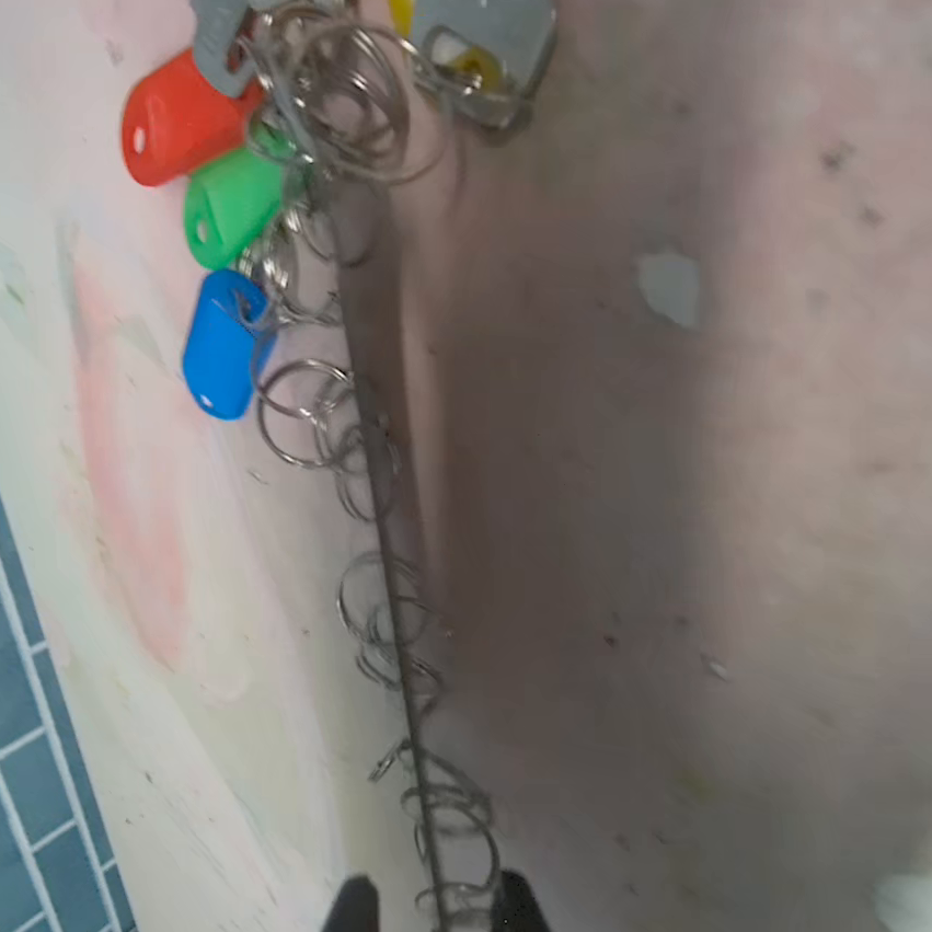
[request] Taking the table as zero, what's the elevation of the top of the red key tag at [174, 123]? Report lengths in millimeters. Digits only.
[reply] 16
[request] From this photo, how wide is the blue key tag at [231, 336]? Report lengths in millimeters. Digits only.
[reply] 19
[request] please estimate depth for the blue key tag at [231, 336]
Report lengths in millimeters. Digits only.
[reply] 170
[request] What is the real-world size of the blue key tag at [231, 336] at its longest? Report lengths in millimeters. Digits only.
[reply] 33
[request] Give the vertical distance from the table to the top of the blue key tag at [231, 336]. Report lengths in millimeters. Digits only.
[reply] 17
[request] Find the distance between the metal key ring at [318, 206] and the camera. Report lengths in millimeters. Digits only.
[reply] 150
